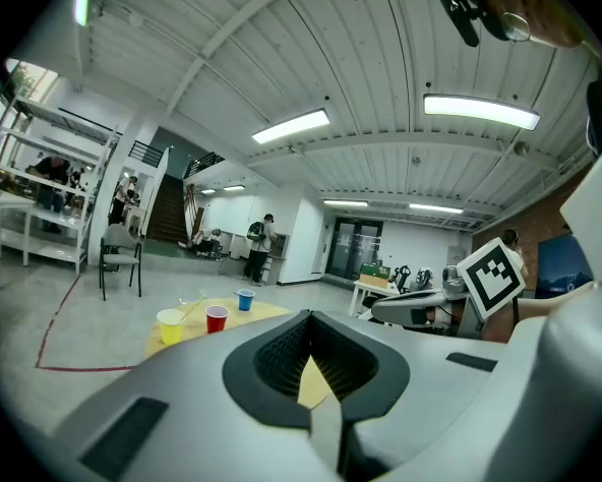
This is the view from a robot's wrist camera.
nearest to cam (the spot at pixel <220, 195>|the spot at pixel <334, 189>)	spot at pixel <334, 189>
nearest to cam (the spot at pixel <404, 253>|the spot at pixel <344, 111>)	spot at pixel <344, 111>
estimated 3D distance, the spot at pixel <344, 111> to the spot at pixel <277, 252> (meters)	3.48
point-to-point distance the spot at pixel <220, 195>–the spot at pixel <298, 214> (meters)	4.38
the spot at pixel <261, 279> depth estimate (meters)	3.77
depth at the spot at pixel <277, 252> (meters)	4.15
